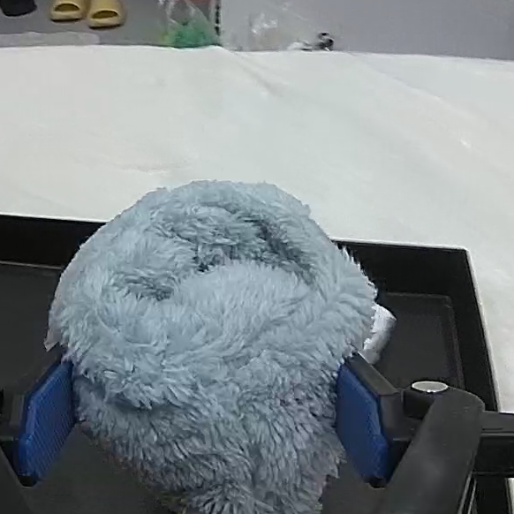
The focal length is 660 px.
### I'd like the distance from the camera to the black tray at (467, 286). I need it in cm.
28cm.

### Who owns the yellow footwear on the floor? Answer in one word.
Unknown

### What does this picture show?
A gripper with blue pads holds a fluffy grey-blue item over a black tray on a white surface, with some footwear on the floor behind.

### Width of the fluffy grey-blue plush toy at (211, 348) please. I need it in cm.
7cm.

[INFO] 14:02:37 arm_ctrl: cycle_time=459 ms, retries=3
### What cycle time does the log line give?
459 ms

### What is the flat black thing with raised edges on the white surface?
It is a black tray.

